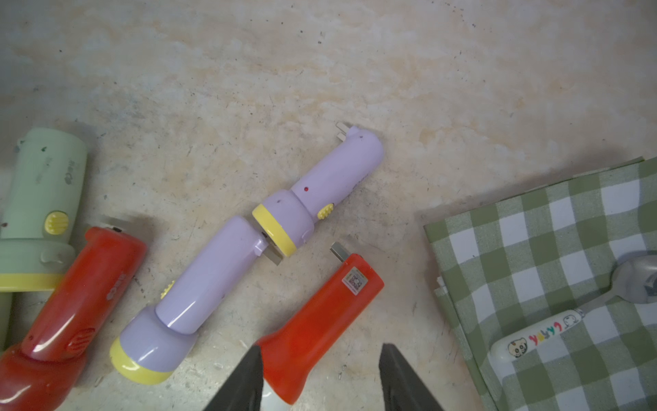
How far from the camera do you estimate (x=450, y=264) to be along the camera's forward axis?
0.616 feet

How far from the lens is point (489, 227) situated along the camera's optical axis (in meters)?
0.193

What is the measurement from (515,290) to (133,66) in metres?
0.406

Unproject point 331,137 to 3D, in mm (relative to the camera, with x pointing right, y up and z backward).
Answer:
(7, 74, -224)

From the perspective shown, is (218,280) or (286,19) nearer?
(218,280)

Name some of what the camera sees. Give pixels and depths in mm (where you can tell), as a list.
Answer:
- lone red flashlight (320,320): 168 mm
- spoon (635,281)
- checked cloth (551,231): 194 mm

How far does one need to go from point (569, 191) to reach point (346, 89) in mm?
215

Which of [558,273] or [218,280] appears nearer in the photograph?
[218,280]

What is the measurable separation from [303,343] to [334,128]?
17.8cm

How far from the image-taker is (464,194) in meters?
0.217

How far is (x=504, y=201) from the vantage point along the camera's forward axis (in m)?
0.197

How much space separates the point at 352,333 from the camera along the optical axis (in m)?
0.195

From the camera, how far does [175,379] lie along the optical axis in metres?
0.185

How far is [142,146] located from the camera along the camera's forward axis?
21.7 cm

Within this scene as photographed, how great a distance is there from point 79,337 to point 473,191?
0.338 meters

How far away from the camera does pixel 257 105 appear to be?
0.228 meters

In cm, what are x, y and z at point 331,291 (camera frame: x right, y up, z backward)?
(0.5, -5.2, -17.5)

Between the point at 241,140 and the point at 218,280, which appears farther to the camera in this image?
the point at 241,140
